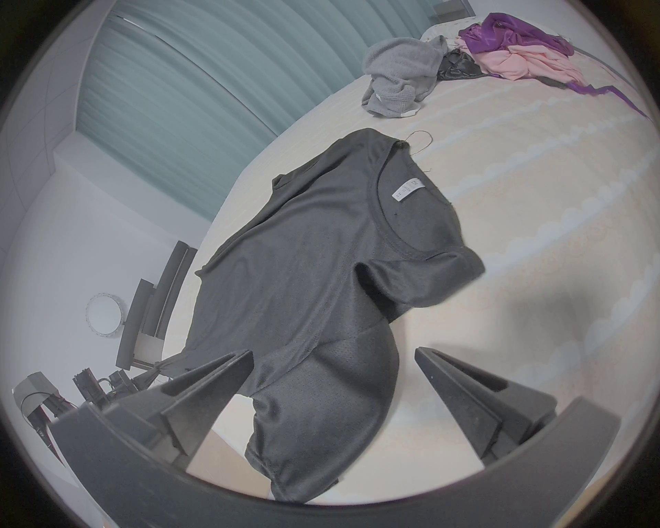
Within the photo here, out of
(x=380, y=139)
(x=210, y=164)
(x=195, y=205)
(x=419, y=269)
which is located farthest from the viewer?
(x=195, y=205)

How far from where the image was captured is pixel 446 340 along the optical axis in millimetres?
98

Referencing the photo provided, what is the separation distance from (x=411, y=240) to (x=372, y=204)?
6.9 cm

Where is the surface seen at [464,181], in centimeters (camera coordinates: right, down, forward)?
(12.6, -7.7, 13.2)

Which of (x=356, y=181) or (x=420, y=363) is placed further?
(x=356, y=181)

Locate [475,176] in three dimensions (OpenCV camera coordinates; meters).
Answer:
(0.136, -0.082, 0.127)

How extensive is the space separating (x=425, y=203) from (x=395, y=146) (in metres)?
0.110

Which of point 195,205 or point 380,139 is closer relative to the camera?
point 380,139

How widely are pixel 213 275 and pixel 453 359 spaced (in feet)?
1.660

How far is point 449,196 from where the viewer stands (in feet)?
0.448

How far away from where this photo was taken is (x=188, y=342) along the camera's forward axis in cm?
34.8

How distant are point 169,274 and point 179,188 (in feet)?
3.500

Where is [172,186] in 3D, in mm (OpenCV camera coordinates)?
(-1955, -970, 1654)

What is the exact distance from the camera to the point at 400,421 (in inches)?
3.44

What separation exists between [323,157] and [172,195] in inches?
103.66

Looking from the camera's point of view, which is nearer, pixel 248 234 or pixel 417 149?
pixel 417 149

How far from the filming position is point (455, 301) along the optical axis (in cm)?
10.4

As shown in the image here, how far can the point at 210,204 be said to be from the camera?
6.525ft

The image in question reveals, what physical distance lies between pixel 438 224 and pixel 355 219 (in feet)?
0.287

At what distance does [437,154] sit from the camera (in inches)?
6.41

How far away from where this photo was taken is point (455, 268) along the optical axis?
102 mm

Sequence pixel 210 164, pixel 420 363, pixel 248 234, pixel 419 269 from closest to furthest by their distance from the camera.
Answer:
pixel 420 363, pixel 419 269, pixel 248 234, pixel 210 164

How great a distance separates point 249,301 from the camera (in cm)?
24.8
